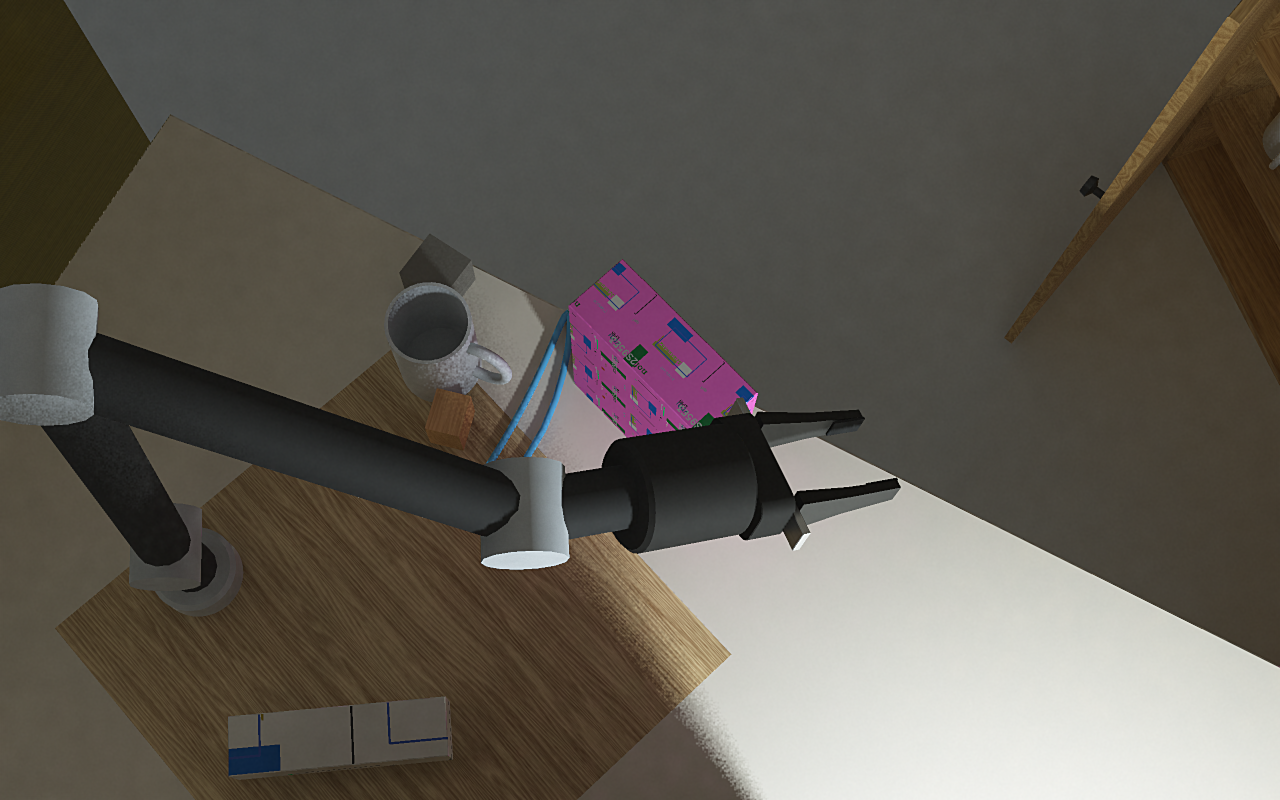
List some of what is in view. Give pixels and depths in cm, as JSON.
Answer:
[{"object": "box", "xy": [647, 359], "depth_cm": 120.5}, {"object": "block", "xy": [438, 266], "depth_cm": 138.6}]

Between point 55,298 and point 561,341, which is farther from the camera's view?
point 561,341

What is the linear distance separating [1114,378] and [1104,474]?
0.149 m

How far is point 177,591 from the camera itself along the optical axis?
1306 mm

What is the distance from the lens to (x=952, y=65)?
2.481 meters

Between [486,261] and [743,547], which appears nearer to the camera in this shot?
[743,547]

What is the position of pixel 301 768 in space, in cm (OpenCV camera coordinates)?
(-27.0, 29.4, 126.2)

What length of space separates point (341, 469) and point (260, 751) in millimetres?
469

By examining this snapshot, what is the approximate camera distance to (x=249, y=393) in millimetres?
860

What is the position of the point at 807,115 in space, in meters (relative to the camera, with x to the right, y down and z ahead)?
(0.259, -0.441, 2.450)

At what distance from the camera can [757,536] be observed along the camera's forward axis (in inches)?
40.73

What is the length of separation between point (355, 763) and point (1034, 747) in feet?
1.828

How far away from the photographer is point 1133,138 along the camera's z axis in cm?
244.8

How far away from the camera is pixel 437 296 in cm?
133.8

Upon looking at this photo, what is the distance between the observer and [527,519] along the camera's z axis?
95.0 centimetres

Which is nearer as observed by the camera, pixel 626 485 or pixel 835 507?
pixel 626 485

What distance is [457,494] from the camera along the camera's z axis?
0.929m

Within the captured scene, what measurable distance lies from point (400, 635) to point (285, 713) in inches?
4.55
